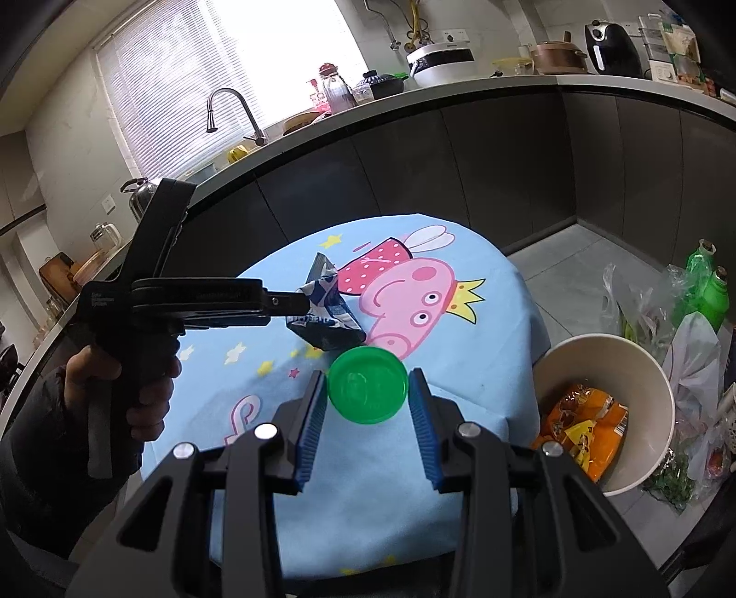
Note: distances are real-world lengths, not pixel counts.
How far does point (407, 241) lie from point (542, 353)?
0.233m

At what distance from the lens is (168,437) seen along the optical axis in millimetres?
251

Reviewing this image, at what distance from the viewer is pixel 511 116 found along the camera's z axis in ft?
2.745

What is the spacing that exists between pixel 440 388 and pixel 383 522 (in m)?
0.104

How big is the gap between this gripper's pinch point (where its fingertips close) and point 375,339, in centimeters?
13.6

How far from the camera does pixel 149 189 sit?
3.102 feet

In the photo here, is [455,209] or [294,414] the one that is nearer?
[294,414]

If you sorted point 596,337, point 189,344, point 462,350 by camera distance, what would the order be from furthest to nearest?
point 189,344, point 596,337, point 462,350

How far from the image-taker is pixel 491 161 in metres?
0.934

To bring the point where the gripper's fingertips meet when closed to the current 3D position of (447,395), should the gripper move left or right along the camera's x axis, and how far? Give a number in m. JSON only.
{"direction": "right", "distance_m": 0.055}

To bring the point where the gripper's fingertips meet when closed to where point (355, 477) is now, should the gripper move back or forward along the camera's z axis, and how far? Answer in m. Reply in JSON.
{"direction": "forward", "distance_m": 0.036}

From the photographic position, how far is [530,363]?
191 mm

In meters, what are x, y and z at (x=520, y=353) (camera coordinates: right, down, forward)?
(0.117, 0.037, 0.193)

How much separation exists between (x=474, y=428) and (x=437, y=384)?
130mm

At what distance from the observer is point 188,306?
135 millimetres

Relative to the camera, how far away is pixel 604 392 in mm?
279

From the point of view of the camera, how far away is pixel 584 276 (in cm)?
91.3

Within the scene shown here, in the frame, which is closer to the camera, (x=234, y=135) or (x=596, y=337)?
(x=596, y=337)

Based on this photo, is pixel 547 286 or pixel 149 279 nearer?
pixel 149 279

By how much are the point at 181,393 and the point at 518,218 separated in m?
1.323

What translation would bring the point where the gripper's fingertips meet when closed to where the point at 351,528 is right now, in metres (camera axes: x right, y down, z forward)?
(-0.012, 0.103, 0.007)

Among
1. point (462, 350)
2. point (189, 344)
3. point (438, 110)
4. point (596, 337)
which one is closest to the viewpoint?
point (462, 350)

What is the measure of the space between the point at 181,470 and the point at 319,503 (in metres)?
0.137

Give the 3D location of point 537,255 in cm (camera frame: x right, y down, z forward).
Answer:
(77.8, -23.4, 112.6)

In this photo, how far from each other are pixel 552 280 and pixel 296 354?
1086mm

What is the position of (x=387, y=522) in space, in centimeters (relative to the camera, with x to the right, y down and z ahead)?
(1.1, 13.1, 13.4)

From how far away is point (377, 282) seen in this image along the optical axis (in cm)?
34.0
